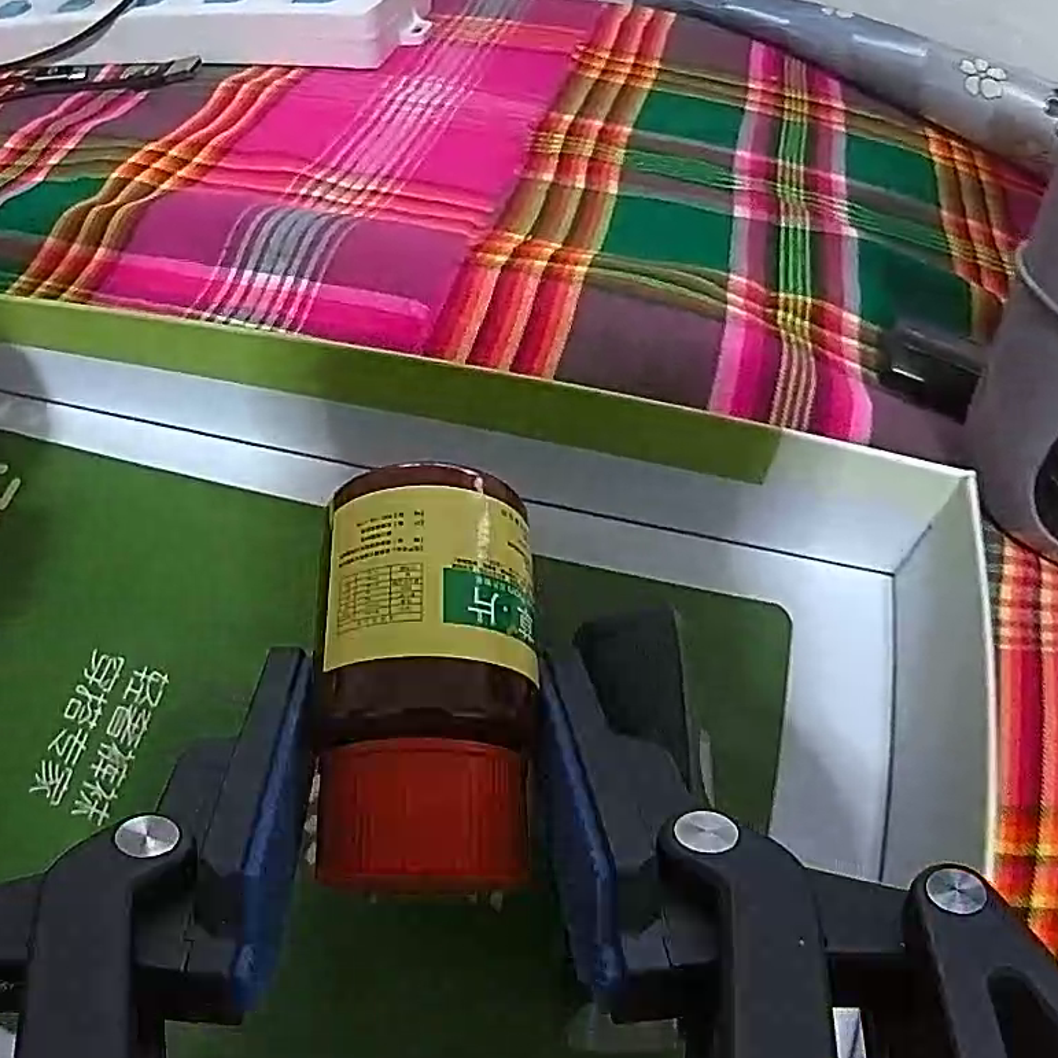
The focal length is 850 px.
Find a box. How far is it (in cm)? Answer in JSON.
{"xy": [850, 541], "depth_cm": 14.7}
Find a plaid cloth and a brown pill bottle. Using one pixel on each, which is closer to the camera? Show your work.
Plaid cloth: pixel (560, 188), depth ≈ 24.5 cm
Brown pill bottle: pixel (431, 703), depth ≈ 9.8 cm
Comparison: 9.8 < 24.5
Closer to the camera: brown pill bottle
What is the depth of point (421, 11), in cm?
32.4
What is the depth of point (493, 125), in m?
0.269
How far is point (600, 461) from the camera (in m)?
0.153
